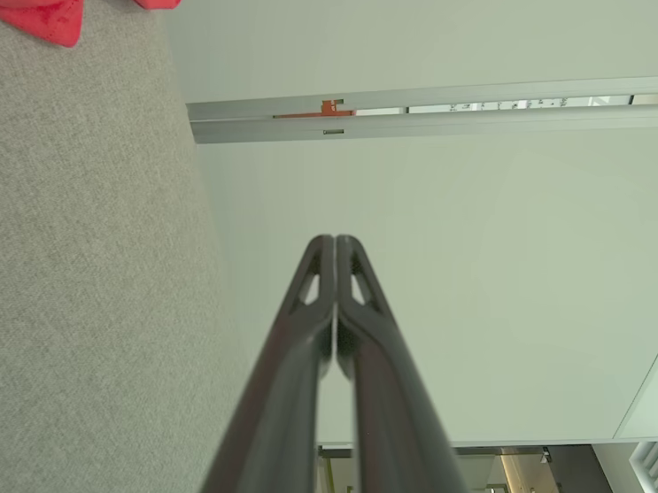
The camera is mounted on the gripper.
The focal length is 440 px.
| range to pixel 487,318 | 98 cm |
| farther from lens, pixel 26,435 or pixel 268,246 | pixel 268,246 |
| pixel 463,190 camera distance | 80 cm |
